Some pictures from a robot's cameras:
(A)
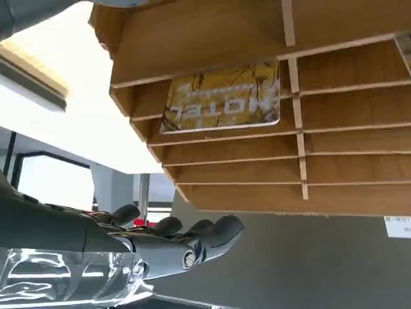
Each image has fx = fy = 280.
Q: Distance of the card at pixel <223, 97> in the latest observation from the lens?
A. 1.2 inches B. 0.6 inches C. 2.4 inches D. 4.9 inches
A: D
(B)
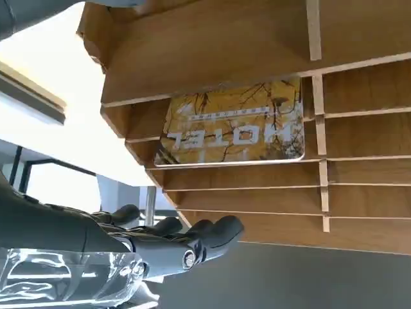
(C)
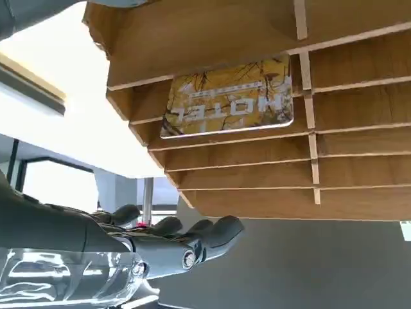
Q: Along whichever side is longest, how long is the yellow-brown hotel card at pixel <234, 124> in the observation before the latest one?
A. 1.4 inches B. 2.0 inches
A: B
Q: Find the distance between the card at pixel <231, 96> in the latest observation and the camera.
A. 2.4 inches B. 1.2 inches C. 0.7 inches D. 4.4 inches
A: D
